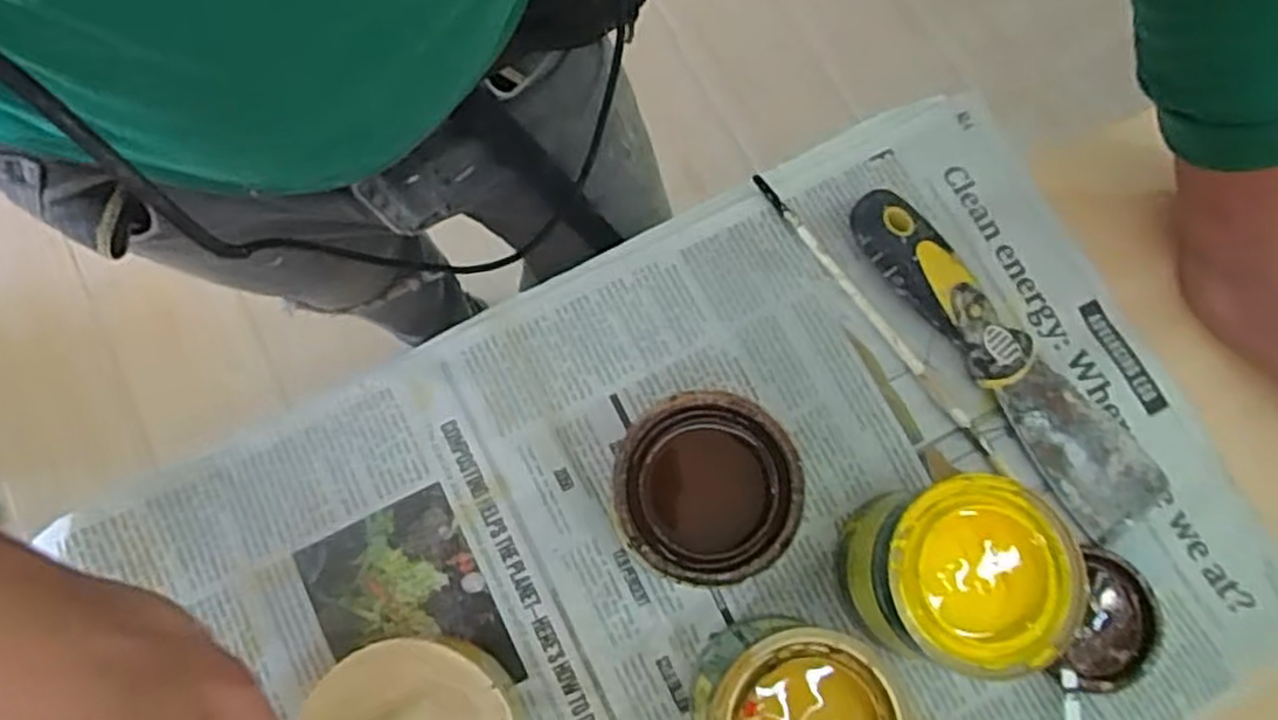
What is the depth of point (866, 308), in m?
0.408
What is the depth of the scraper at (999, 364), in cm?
39.6
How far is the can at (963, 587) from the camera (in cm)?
33.9
